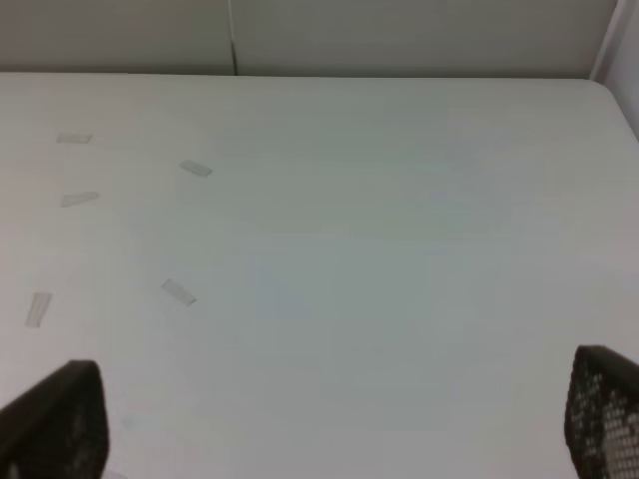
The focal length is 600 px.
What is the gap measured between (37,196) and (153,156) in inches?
4.33

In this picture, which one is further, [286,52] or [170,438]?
[286,52]

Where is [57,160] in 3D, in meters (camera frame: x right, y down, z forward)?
(-0.252, -0.081, 0.587)

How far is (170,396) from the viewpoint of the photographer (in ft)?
1.342

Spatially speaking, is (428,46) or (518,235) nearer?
(518,235)

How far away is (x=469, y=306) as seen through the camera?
460 mm

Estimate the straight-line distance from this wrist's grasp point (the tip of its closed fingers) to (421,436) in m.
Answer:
0.292

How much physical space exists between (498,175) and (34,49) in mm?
565

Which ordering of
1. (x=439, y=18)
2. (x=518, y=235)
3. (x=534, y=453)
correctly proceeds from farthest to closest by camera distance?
(x=439, y=18) > (x=518, y=235) > (x=534, y=453)

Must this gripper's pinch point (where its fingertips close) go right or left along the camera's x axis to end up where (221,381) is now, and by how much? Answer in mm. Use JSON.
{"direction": "left", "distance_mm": 71}

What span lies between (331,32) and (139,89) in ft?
0.765

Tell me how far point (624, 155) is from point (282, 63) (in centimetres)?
40.1

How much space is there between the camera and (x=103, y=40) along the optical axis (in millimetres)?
727

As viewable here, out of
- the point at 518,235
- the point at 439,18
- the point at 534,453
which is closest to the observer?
the point at 534,453

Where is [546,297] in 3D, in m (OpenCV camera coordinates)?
(0.176, 0.042, 0.466)

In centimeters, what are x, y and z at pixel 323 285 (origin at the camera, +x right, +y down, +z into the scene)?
(0.5, 3.3, 47.4)

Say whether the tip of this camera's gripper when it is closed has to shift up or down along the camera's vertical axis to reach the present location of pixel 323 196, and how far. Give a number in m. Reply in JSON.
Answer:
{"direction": "up", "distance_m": 0.074}

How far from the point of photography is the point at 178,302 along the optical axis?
0.464 meters

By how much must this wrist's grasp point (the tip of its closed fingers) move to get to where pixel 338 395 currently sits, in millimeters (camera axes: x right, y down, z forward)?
(10, 72, 289)

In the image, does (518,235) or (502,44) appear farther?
(502,44)

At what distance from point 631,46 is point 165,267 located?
57.7cm

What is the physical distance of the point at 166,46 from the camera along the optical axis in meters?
0.732

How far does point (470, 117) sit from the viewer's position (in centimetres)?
63.9

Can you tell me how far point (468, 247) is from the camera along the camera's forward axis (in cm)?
50.4

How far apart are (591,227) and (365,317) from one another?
0.221 meters

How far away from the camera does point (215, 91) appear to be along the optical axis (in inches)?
26.40

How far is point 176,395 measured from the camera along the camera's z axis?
1.342 feet
